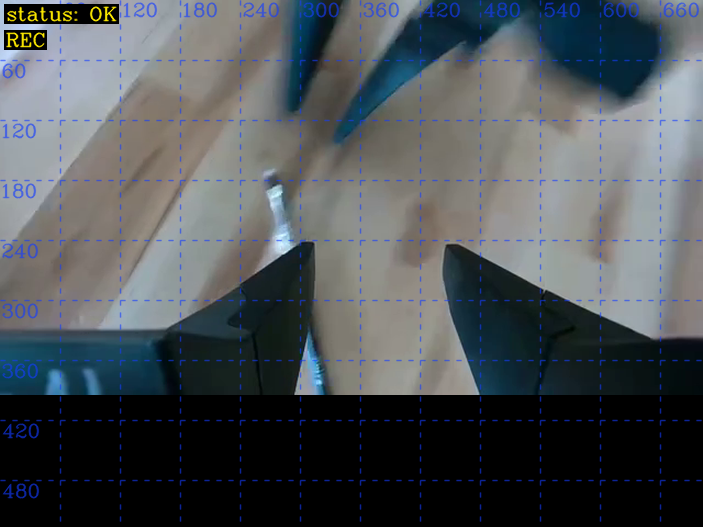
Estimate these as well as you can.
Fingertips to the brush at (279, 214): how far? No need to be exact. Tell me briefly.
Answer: It measures 74 mm.
